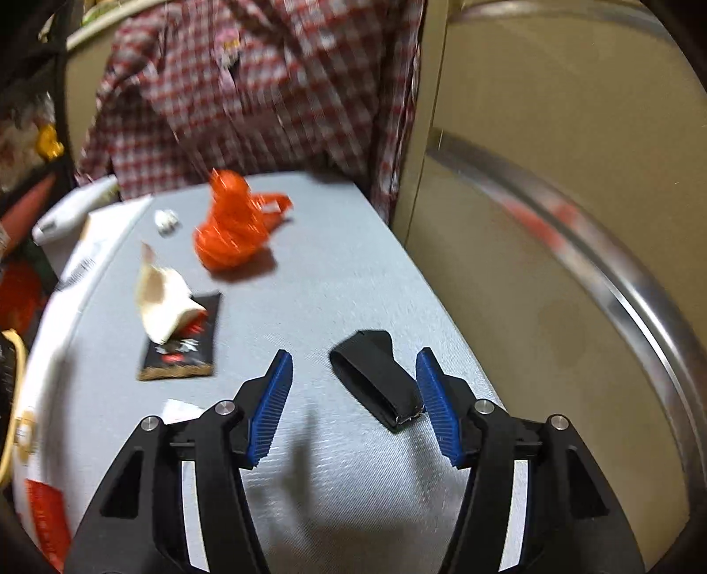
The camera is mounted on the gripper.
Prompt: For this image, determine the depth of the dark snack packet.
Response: 18.5 centimeters

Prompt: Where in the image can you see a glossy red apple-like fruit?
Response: not in view

